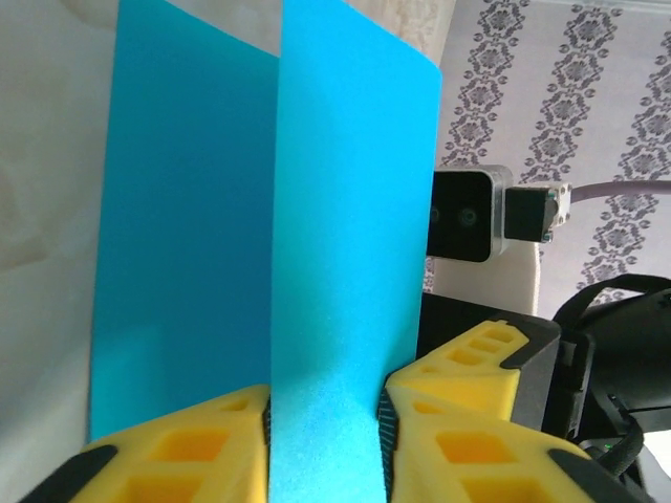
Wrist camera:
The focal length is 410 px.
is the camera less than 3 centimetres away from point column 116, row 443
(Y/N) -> N.
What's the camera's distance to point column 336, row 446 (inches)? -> Close to 3.9 inches.
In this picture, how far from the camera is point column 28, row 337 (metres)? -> About 0.079 metres from the camera.
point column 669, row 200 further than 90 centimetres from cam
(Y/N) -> N.
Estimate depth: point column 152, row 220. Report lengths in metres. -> Looks like 0.098 metres.
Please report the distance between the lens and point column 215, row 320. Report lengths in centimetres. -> About 11.6 centimetres.
